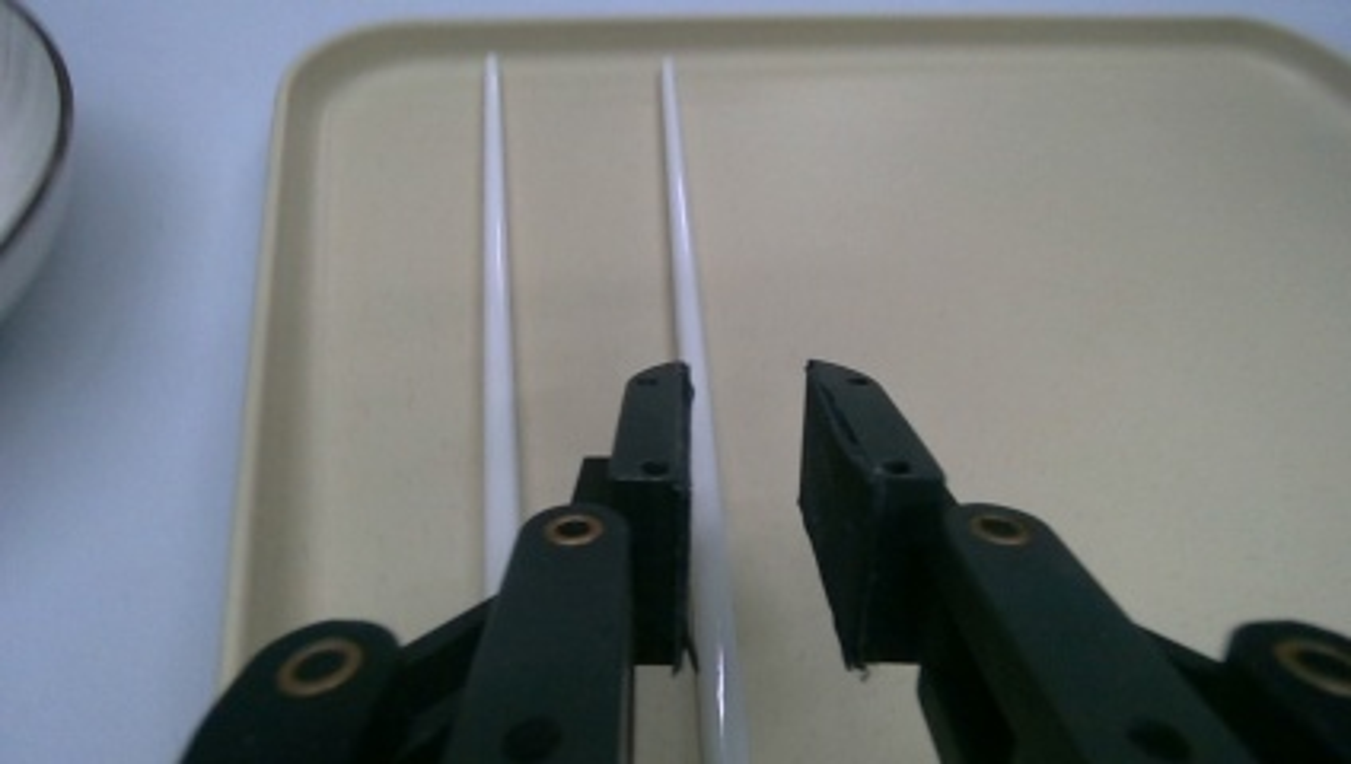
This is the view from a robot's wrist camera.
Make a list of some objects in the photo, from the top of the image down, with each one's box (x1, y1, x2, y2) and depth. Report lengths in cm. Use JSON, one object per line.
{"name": "beige tray", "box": [223, 19, 1351, 764], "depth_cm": 19.7}
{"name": "white chopstick", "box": [481, 54, 519, 595], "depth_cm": 13.5}
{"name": "white chopstick", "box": [660, 57, 749, 764], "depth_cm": 11.6}

